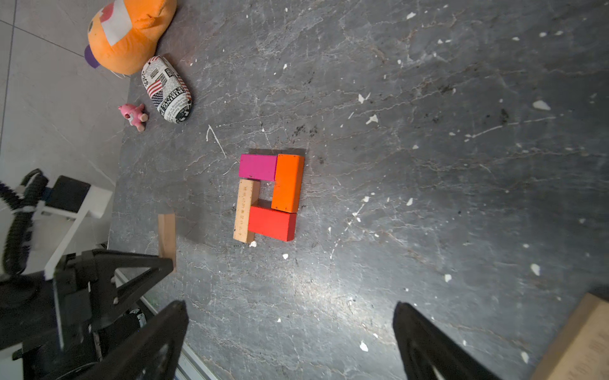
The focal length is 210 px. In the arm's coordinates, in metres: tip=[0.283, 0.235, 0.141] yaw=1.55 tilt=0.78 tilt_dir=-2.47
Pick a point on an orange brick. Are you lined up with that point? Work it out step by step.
Orange brick: pixel (290, 164)
Going straight down, the gripper lands at: (367, 261)
Error right in the picture ≈ -0.076 m
Error up in the picture ≈ 0.093 m
Picture right, in the arm's axes = (cos(yaw), sin(yaw)) = (cos(1.55), sin(1.55)) = (0.021, 1.000)
Picture up, in the arm's axes = (-sin(yaw), cos(yaw)) = (-1.000, 0.021)
Move = error right × picture right + error up × picture up = -0.076 × (0.021, 1.000) + 0.093 × (-1.000, 0.021) = (-0.095, -0.074) m
New position = tip + move = (0.283, 0.235) + (-0.095, -0.074) = (0.188, 0.161) m
Distance to move = √((-0.095)² + (-0.074)²) = 0.120 m
Lined up (within 0.02 m)? 0.120 ≥ 0.02, so no
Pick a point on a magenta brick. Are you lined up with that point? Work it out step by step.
Magenta brick: pixel (257, 165)
Going straight down, the gripper lands at: (367, 261)
Error right in the picture ≈ -0.125 m
Error up in the picture ≈ 0.097 m
Picture right, in the arm's axes = (cos(yaw), sin(yaw)) = (cos(1.55), sin(1.55)) = (0.021, 1.000)
Picture up, in the arm's axes = (-sin(yaw), cos(yaw)) = (-1.000, 0.021)
Move = error right × picture right + error up × picture up = -0.125 × (0.021, 1.000) + 0.097 × (-1.000, 0.021) = (-0.100, -0.123) m
New position = tip + move = (0.283, 0.235) + (-0.100, -0.123) = (0.183, 0.112) m
Distance to move = √((-0.100)² + (-0.123)²) = 0.159 m
Lined up (within 0.02 m)? 0.159 ≥ 0.02, so no
